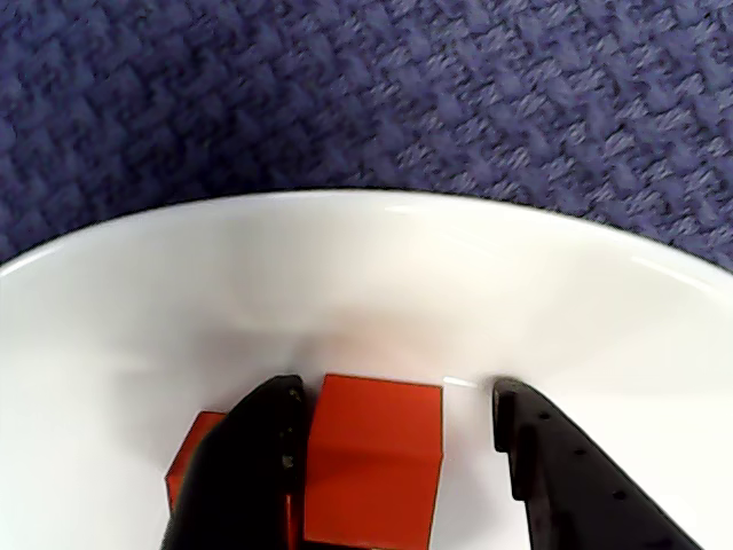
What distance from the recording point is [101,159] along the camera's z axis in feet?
0.320

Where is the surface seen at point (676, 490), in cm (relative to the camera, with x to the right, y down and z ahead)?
(5.3, 4.4, 11.0)

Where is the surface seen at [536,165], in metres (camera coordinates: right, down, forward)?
(0.020, -0.017, 0.099)

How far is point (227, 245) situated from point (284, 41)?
3.3 centimetres

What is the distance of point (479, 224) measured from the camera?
0.301 feet

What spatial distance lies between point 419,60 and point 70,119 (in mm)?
63

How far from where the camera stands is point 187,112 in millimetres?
95

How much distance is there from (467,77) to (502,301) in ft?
0.117

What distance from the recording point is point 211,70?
0.093 m

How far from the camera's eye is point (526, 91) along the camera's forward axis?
0.311ft

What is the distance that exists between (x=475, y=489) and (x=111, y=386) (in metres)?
0.072

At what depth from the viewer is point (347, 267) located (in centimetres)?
9.7

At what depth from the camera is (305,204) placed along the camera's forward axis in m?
0.090

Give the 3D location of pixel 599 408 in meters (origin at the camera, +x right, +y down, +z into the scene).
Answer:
(0.033, 0.024, 0.105)

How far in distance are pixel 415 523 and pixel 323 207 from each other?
0.169 feet

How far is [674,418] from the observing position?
0.104 m

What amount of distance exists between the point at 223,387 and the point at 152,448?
23mm

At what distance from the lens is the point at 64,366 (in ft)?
0.328
